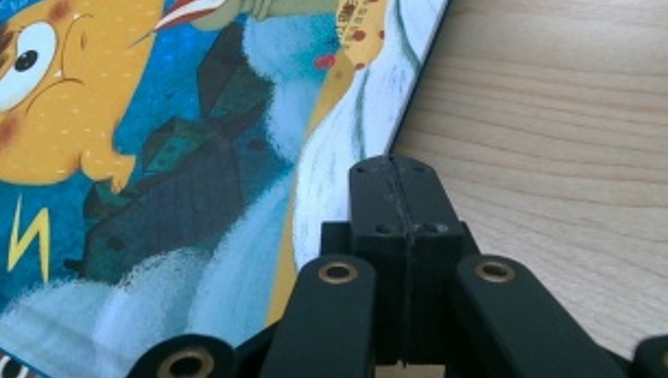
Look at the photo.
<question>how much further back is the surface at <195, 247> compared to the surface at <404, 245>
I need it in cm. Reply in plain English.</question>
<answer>Something like 5.2 centimeters.</answer>
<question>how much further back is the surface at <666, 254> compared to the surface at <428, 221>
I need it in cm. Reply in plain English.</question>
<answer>Something like 3.8 centimeters.</answer>
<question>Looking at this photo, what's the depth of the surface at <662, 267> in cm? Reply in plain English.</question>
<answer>The surface at <662, 267> sits about 11.4 centimeters away.</answer>
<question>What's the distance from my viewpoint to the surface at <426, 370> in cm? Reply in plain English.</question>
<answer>Approximately 11.8 centimeters.</answer>
